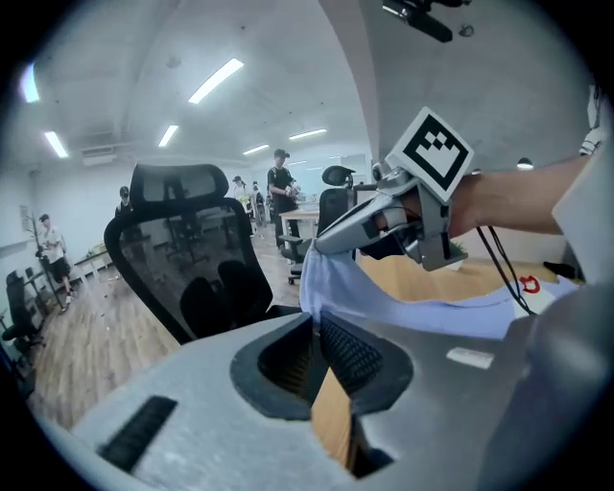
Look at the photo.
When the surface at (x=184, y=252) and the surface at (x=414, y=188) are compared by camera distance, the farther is the surface at (x=184, y=252).
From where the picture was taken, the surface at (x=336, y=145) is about 4488 millimeters away.
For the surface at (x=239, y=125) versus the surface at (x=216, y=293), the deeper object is the surface at (x=239, y=125).
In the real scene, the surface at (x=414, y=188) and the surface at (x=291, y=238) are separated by 1131 millimeters, point to point.
